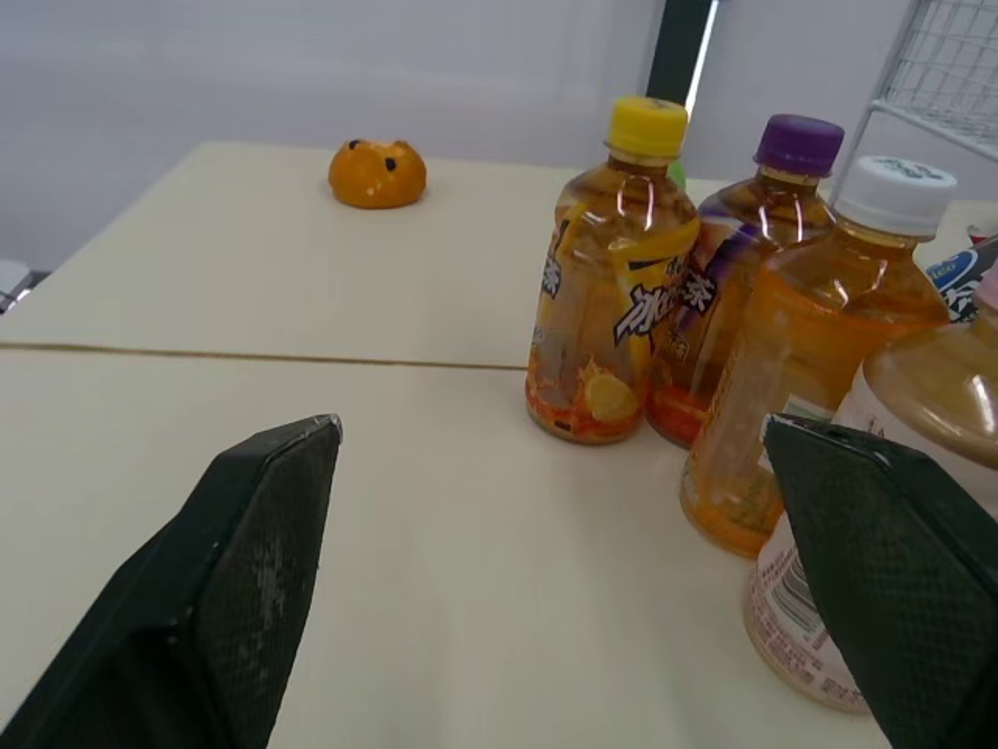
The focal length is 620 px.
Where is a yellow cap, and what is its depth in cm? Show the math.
Location: (646, 125)
Edges: (611, 119), (683, 134)
Span in pixels = √((683 − 611)² + (134 − 119)²) = 74 px
Actual span ≈ 2.8 cm
Distance = focal length × actual span ÷ span in pixels = 620 × 2.8 ÷ 74 = 23.5 cm
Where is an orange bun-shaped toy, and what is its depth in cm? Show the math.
Location: (371, 175)
Edges: (329, 174), (426, 174)
Span in pixels = 426 − 329 = 97 px
Actual span ≈ 8.2 cm
Distance = focal length × actual span ÷ span in pixels = 620 × 8.2 ÷ 97 = 52.4 cm
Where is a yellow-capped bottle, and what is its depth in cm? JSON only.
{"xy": [626, 222], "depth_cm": 23.8}
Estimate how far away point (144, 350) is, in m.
0.331
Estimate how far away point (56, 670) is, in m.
0.054
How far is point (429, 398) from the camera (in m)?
0.320
